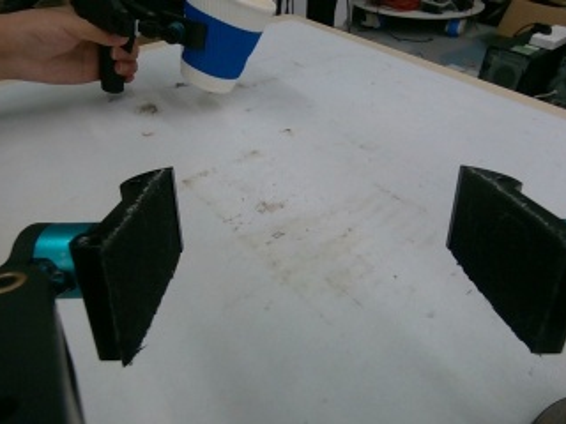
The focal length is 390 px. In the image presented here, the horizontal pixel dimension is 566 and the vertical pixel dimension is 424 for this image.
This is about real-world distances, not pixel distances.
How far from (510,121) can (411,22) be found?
10.120 feet

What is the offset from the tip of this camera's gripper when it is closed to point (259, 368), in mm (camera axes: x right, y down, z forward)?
(-22, 74, 86)

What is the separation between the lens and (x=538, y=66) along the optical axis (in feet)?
4.688

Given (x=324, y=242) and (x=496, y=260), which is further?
(x=324, y=242)

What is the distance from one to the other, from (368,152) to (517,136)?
0.501 ft

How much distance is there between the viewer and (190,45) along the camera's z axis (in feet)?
1.137

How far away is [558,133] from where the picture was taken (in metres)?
0.376

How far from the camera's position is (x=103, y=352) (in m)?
0.076

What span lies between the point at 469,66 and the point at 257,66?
226.2 cm

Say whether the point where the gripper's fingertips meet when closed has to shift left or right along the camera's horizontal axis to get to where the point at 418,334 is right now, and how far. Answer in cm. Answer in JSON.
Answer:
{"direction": "right", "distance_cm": 6.5}

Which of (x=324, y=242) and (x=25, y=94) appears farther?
(x=25, y=94)

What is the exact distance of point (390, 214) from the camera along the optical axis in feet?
0.940

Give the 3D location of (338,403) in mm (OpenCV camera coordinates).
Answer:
(27, 93, 185)

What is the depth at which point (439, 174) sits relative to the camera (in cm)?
32.5

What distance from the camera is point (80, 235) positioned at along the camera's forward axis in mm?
73

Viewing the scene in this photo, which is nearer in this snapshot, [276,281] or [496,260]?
[496,260]

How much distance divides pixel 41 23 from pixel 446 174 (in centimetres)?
38.0

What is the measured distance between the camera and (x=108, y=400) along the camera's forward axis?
187 mm

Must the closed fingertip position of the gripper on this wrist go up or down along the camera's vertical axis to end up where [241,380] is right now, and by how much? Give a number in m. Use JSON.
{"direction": "down", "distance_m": 0.079}

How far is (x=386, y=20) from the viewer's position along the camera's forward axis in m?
2.995

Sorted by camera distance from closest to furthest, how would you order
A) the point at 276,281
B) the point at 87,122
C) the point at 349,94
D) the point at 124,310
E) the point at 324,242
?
the point at 124,310 → the point at 276,281 → the point at 324,242 → the point at 87,122 → the point at 349,94

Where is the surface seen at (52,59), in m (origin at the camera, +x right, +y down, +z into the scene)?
(-0.224, -0.149, 0.371)

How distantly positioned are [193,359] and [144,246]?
13.7cm

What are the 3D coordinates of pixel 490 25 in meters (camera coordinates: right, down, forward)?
(1.634, -1.470, 2.989)

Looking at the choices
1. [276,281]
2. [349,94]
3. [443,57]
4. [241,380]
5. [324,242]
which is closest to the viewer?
[241,380]

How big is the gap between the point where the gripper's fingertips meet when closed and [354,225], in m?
0.171

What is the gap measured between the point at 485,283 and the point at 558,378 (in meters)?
0.150
